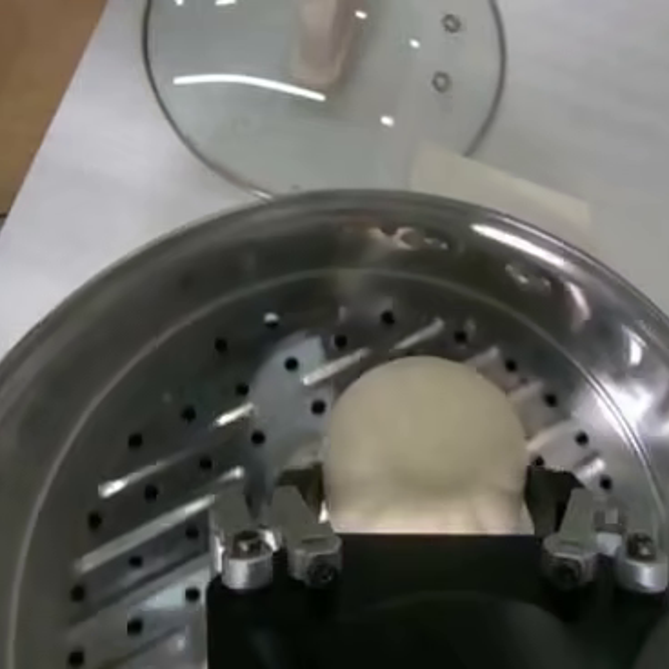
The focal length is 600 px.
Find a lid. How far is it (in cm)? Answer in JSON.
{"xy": [408, 108], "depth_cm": 47.0}
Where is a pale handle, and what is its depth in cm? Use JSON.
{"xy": [328, 33], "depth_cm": 47.5}
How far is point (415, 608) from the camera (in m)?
0.14
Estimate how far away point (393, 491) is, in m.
0.21
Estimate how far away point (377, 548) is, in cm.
15.6
